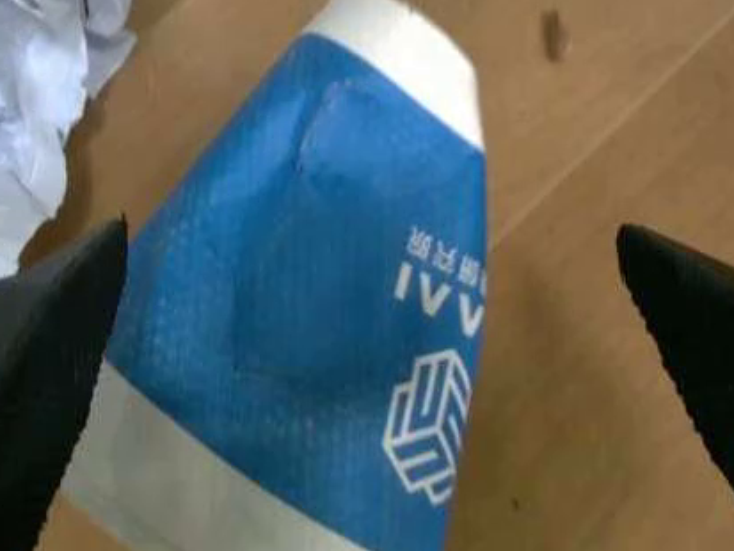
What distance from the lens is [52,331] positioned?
3.36 inches

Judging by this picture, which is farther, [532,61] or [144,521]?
[532,61]

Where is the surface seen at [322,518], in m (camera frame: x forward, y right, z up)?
(0.132, -0.010, -0.041)

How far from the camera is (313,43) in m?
0.149

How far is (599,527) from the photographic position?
6.30 inches

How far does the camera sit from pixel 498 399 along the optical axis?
6.79 inches

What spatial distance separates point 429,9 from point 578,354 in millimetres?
111

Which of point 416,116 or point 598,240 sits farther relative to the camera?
point 598,240

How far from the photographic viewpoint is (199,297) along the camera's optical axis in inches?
5.24

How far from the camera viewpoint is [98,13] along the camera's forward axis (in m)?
0.198

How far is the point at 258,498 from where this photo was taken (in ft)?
0.424

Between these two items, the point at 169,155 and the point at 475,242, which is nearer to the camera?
the point at 475,242

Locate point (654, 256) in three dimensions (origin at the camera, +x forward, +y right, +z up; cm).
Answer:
(11.8, 5.6, 0.3)

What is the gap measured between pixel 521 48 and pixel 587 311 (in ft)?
0.257

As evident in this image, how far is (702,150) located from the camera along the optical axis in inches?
7.66

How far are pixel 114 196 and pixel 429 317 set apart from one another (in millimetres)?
124

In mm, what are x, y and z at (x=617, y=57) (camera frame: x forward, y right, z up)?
(208, 89, 58)

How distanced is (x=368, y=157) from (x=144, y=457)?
0.247 ft

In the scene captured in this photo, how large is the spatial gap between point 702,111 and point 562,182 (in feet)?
0.170

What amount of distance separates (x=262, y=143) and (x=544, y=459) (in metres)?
0.101

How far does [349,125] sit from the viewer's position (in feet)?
0.465
